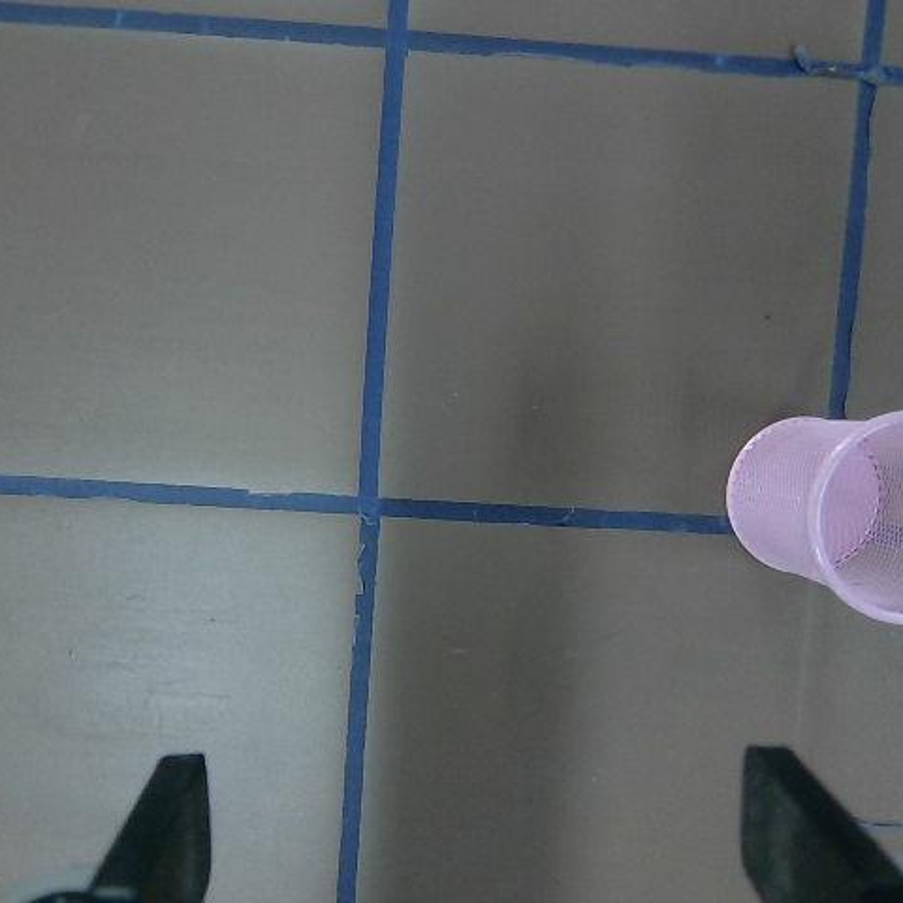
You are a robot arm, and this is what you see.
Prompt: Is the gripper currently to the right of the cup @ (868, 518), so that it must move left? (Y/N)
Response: N.

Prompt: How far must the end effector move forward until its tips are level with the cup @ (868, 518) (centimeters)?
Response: 30.4 cm.

